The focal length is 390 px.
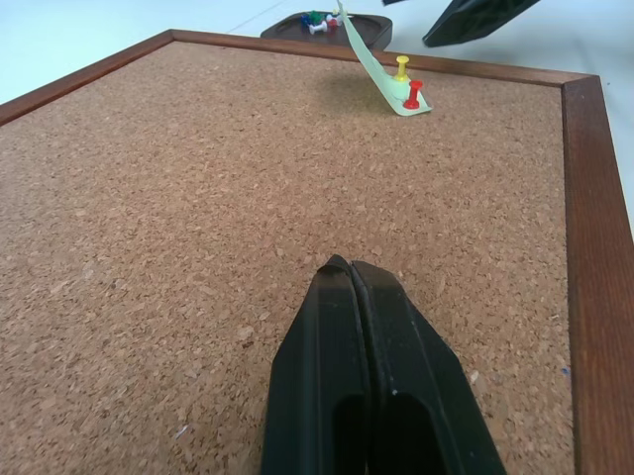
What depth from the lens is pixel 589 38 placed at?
29.2cm

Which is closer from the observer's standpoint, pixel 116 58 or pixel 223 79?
pixel 223 79

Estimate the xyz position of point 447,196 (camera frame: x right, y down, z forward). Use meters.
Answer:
(0.048, -0.017, 0.144)

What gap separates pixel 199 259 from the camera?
0.407 feet

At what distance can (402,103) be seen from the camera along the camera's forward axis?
196mm

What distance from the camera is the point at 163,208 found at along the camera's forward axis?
0.470 feet

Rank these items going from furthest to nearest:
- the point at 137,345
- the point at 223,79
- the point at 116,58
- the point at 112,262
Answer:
the point at 116,58 → the point at 223,79 → the point at 112,262 → the point at 137,345

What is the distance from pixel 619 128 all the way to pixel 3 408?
0.901ft

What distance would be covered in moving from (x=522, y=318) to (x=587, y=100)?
14.8cm

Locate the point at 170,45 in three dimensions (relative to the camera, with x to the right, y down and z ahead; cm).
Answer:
(-10.8, -14.5, 28.2)

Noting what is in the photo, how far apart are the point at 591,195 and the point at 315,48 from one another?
0.191 metres

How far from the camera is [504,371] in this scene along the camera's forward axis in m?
0.094

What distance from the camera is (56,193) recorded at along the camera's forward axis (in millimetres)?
152

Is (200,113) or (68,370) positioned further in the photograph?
(200,113)

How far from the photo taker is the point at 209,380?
95mm

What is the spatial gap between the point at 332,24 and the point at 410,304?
0.967ft

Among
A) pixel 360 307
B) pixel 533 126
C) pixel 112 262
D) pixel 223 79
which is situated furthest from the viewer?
pixel 223 79

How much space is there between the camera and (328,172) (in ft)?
0.514

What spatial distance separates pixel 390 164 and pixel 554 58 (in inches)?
7.69

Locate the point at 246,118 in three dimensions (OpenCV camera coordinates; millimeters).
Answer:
(-35, -61, 193)

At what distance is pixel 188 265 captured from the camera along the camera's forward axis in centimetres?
12.2

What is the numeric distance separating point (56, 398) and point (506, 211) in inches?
5.69

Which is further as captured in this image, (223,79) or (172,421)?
(223,79)
